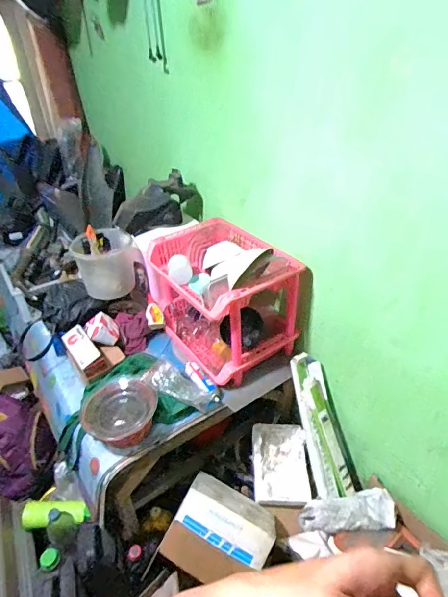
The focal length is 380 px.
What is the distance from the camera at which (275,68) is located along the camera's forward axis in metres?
0.954

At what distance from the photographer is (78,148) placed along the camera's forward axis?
81.91 inches

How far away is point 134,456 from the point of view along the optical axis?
40.31 inches

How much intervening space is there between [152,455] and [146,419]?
0.125 metres

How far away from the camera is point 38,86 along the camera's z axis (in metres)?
2.019

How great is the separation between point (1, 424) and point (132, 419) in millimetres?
712

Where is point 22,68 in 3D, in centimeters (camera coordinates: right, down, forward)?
(-101.0, -115.3, 190.7)

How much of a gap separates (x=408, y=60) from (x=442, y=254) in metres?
0.417

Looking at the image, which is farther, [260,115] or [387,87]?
[260,115]

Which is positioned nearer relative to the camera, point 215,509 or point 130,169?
point 215,509

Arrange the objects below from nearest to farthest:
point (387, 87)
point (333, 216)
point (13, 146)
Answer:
point (387, 87), point (333, 216), point (13, 146)

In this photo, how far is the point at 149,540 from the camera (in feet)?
3.935

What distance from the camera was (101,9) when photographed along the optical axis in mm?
1550

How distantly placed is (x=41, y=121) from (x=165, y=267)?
4.933 feet

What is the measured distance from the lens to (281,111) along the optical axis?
1018 millimetres

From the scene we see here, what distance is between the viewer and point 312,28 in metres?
0.836

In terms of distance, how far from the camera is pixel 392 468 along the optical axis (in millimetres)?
1147

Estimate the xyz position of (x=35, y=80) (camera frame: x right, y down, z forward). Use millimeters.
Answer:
(-984, -1135, 1983)

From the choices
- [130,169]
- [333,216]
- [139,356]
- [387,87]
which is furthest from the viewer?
[130,169]

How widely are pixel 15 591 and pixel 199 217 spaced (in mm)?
1259

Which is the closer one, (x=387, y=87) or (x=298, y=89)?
(x=387, y=87)

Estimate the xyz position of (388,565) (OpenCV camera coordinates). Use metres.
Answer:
(0.105, 0.171, 0.244)

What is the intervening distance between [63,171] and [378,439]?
1965mm
